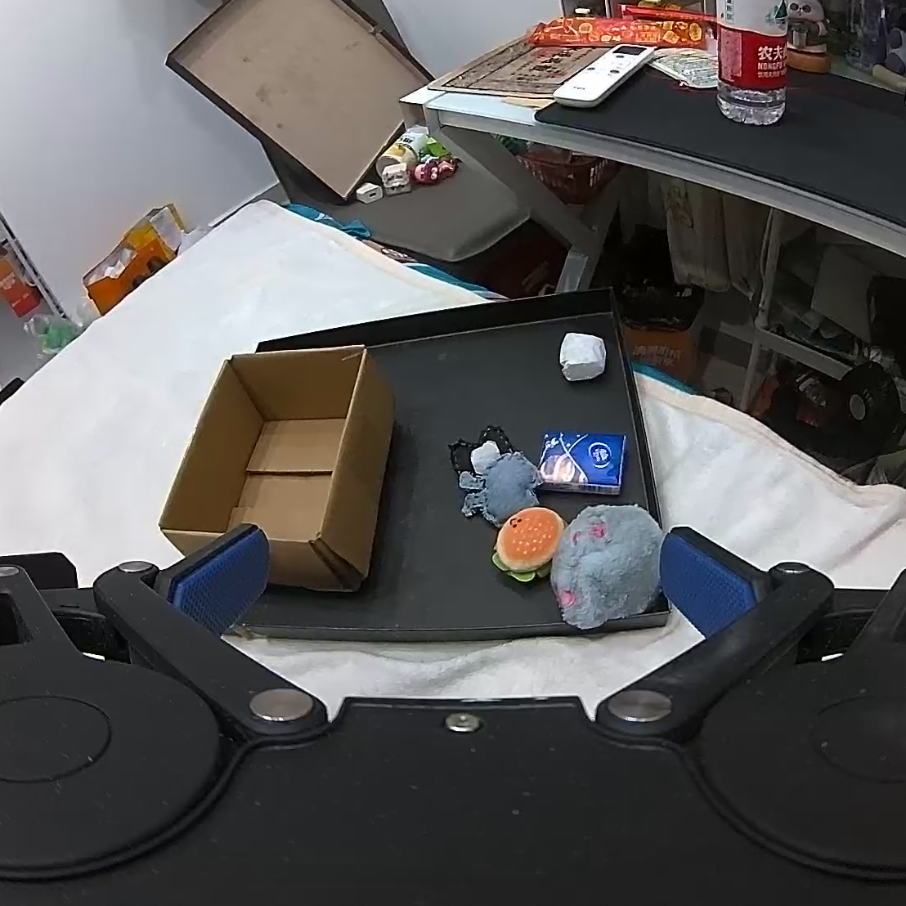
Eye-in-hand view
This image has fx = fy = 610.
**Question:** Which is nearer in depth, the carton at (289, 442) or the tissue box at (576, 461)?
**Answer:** Between the carton at (289, 442) and the tissue box at (576, 461), the one closer to the camera is the tissue box.

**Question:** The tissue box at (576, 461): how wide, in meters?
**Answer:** The real width of the tissue box at (576, 461) is roughly 0.073 m.

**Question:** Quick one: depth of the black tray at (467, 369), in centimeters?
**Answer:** The camera sees the black tray at (467, 369) at a depth of 64.3 cm.

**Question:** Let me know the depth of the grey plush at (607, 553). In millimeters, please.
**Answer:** The grey plush at (607, 553) has a depth from the camera of 406 mm.

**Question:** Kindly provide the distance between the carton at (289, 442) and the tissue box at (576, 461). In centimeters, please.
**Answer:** The distance separating the carton at (289, 442) and the tissue box at (576, 461) is roughly 29.5 cm.

